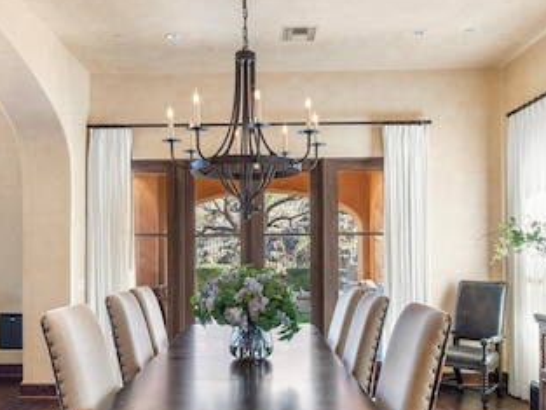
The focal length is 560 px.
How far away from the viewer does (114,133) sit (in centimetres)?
550

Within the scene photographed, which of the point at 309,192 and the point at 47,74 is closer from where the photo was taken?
the point at 47,74

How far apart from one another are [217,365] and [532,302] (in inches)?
127

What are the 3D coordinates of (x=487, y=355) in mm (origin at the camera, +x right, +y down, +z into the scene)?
(1764, 1248, 4635)

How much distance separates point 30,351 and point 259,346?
127 inches

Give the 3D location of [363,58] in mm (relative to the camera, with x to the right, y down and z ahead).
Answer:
(825, -1336, 5356)

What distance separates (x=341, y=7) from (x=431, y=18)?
756 millimetres

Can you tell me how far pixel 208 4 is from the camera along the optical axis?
4.19m

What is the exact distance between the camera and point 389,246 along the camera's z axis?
17.8 ft

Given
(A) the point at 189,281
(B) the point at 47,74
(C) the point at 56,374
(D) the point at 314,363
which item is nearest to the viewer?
(C) the point at 56,374

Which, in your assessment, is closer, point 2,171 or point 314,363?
point 314,363

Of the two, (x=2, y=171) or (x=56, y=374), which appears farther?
(x=2, y=171)

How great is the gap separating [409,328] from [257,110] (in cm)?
127

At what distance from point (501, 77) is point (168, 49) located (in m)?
3.16

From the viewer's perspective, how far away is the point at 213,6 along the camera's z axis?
4214 millimetres

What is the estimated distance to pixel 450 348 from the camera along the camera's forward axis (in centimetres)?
504

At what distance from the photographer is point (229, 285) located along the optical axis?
2.59 m

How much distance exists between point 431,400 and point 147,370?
1.19m

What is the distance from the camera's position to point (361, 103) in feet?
18.5

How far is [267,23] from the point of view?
4.55 meters

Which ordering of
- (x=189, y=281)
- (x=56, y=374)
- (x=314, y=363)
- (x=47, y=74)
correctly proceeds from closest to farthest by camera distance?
(x=56, y=374) → (x=314, y=363) → (x=47, y=74) → (x=189, y=281)

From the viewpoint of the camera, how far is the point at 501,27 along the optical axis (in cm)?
472

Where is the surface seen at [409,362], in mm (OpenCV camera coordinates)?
(490, 572, 2016)
